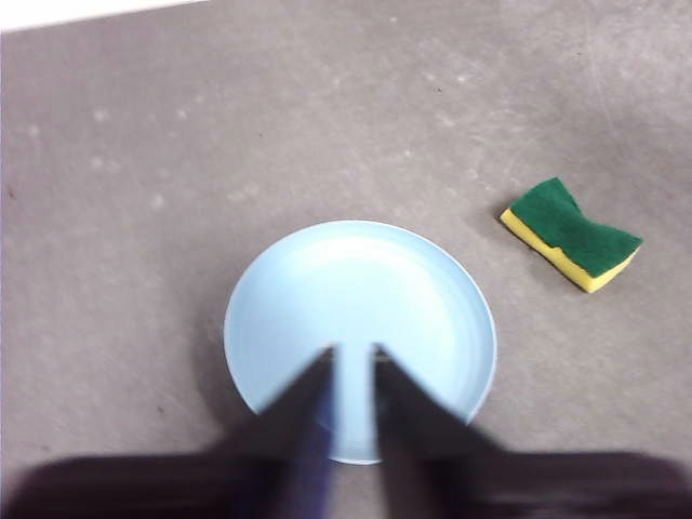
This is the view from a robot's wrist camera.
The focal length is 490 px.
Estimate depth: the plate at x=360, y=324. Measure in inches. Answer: approximately 15.3 in
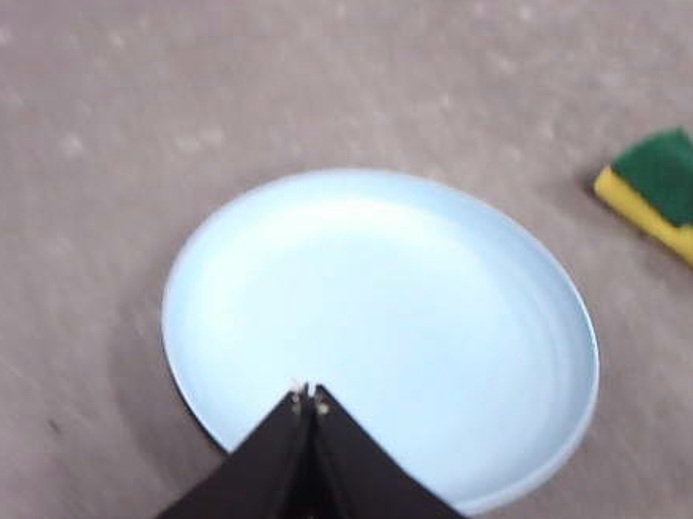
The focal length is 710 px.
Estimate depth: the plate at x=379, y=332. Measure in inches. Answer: approximately 14.0 in
